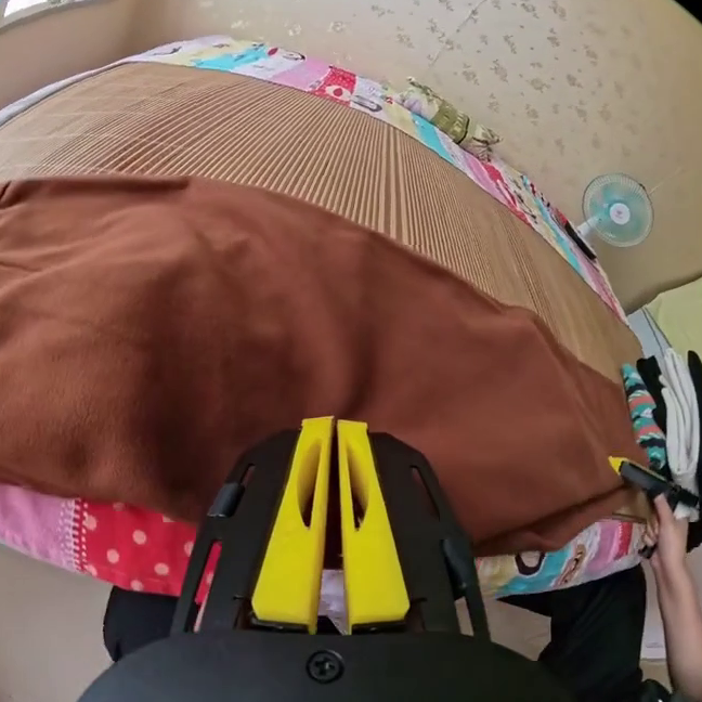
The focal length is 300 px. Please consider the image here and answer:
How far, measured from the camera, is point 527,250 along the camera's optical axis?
73.8 cm

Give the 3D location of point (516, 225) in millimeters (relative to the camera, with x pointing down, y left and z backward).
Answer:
(-392, -479, -816)

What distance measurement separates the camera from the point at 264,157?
1.307 ft

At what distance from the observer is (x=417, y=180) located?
59.3 cm

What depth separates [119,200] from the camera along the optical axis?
0.810 feet

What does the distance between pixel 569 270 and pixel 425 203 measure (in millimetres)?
722

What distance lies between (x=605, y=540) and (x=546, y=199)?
5.886 feet

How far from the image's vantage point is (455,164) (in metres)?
0.88

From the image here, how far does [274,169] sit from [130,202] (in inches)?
7.87

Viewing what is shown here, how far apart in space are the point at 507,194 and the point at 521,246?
46.8cm

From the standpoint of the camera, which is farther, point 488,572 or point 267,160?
point 267,160

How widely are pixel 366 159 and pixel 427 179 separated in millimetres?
166

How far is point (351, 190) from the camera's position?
43.5 cm

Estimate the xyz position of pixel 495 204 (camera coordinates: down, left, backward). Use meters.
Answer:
(-0.458, -0.423, -0.828)

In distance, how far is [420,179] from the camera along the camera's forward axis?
1.996 ft

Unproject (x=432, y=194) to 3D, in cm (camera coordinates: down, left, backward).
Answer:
(-32.5, -16.3, -58.6)

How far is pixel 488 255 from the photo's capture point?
0.56 meters

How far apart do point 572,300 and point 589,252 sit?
98.1 cm

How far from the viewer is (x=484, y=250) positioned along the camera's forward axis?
56.4 centimetres
